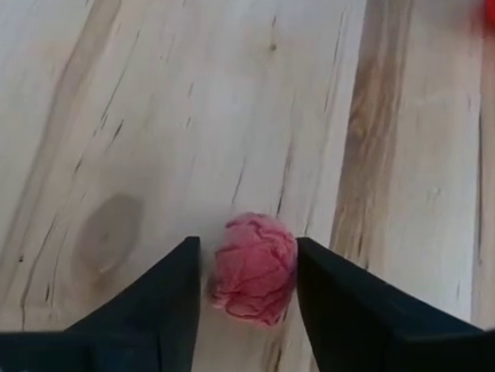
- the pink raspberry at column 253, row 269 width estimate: 2 cm
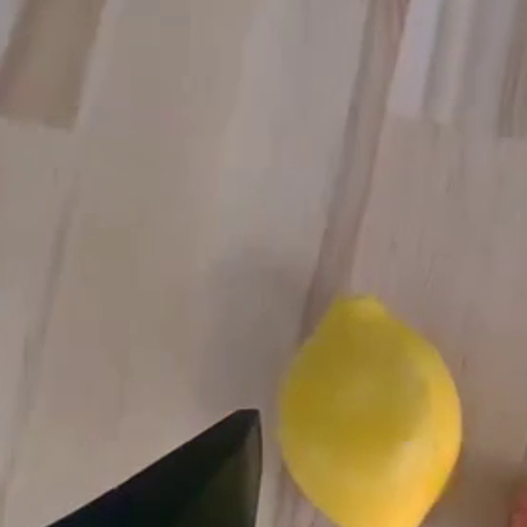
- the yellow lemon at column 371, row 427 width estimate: 4 cm
